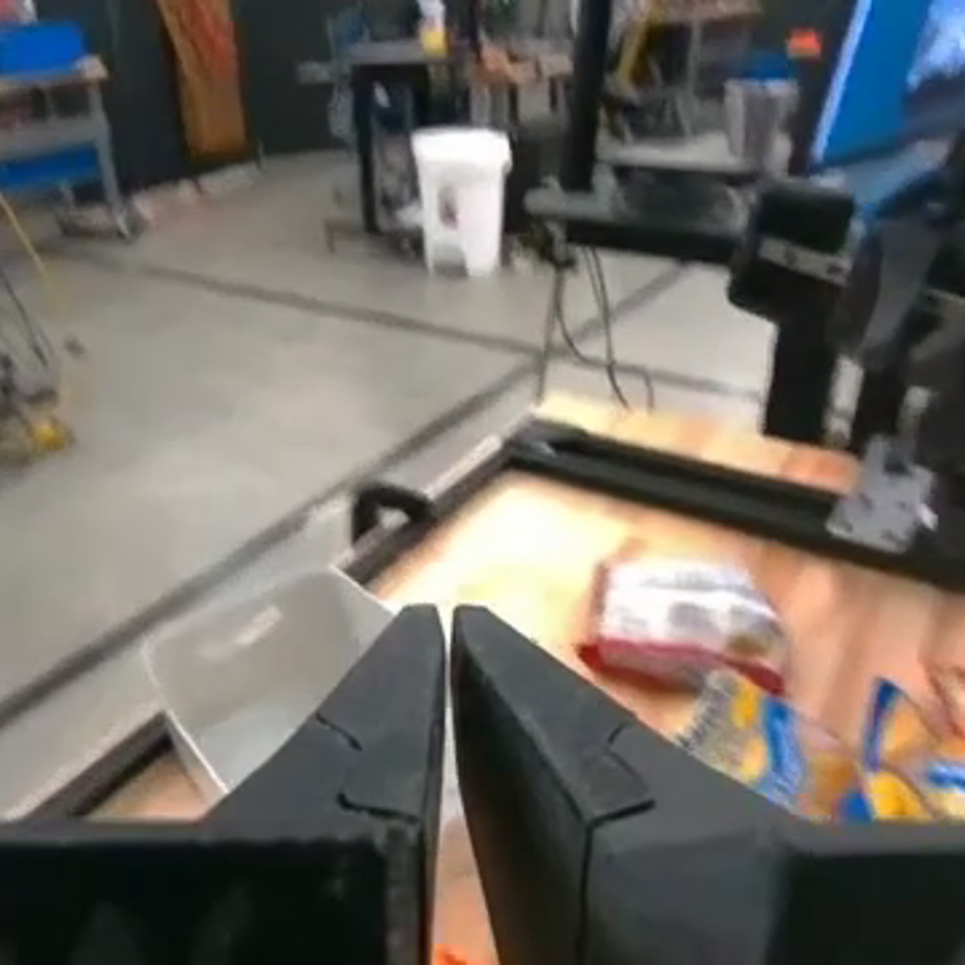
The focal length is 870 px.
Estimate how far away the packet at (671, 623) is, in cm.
54.9
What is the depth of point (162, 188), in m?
5.82
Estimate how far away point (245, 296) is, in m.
4.55
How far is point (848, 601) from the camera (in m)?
0.64
